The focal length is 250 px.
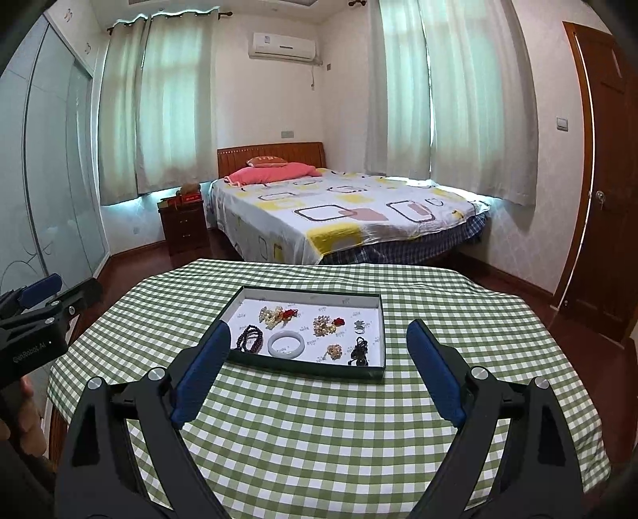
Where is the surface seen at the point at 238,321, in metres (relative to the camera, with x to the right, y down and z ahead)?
(-0.178, 0.141, 0.507)

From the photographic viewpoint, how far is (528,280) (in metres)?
1.288

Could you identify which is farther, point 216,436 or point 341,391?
point 341,391

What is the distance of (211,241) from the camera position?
2.406m

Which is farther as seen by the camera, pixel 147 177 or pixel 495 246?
pixel 147 177

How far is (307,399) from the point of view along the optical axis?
0.334 m

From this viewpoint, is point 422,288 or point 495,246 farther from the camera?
point 495,246

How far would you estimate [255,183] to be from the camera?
7.150ft

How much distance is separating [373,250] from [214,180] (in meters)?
2.089

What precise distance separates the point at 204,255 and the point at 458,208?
210.1 centimetres

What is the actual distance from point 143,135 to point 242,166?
1.191 m

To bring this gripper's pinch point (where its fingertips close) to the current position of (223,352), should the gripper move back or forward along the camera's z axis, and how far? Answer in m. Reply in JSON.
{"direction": "back", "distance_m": 0.029}

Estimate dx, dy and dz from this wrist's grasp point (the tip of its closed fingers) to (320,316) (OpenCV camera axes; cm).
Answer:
(0.2, 9.0, 39.2)

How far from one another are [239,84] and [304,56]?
2.996 ft

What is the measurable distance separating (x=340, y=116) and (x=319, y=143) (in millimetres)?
499

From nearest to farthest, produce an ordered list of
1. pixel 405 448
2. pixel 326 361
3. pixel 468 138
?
pixel 405 448 → pixel 326 361 → pixel 468 138

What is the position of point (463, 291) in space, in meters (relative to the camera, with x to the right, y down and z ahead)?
(0.412, 0.097, 0.614)

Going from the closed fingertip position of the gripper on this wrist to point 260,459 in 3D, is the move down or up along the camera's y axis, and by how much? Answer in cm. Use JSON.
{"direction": "down", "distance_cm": 22.8}

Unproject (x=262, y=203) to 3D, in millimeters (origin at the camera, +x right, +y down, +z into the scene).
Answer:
(-306, -291, 1282)

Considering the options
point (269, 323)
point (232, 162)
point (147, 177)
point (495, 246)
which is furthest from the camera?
point (232, 162)

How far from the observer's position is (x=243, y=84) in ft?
7.341

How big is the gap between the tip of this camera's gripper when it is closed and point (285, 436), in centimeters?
26.0

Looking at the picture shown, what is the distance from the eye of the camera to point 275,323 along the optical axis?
19.82 inches

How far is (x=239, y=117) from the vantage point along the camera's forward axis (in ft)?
7.830

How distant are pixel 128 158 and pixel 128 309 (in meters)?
2.155

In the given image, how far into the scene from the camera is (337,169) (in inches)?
114.60

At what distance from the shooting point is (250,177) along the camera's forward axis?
2208mm
